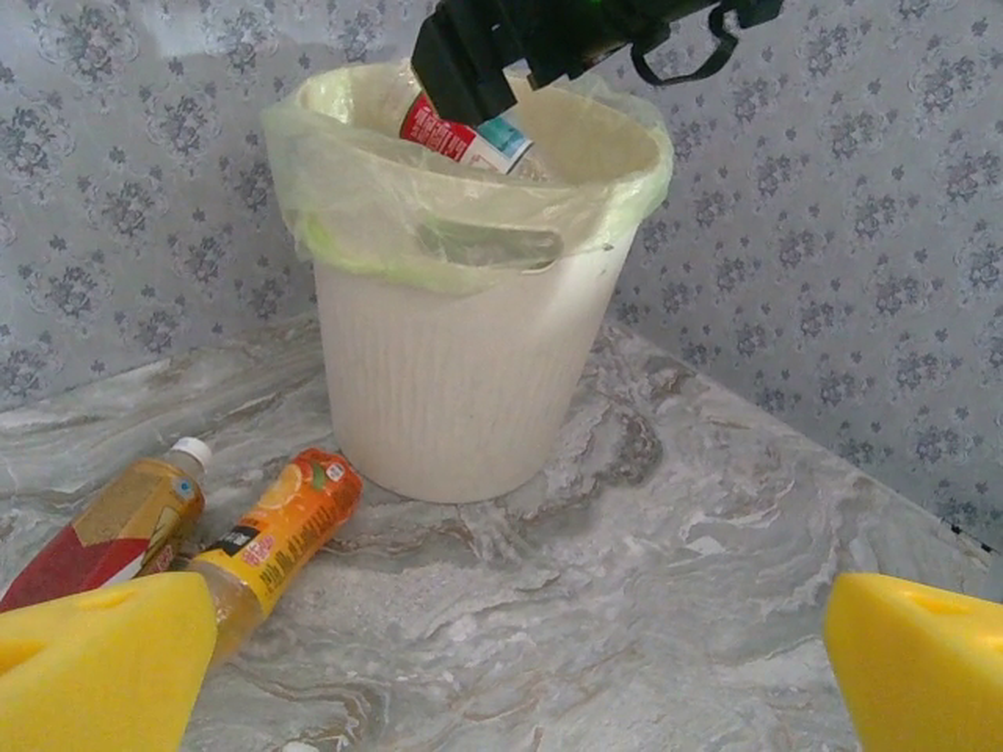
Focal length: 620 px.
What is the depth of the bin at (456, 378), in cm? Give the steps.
Actual span ≈ 23.9 cm
Edges: (318, 307), (638, 228)
Span in pixels = √((638 − 318)² + (307 − 228)²) = 330 px
Distance from the camera = focal length × actual span ÷ span in pixels = 620 × 23.9 ÷ 330 = 44.9 cm
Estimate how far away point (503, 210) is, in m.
0.34
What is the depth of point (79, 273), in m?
0.53
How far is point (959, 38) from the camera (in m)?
0.54
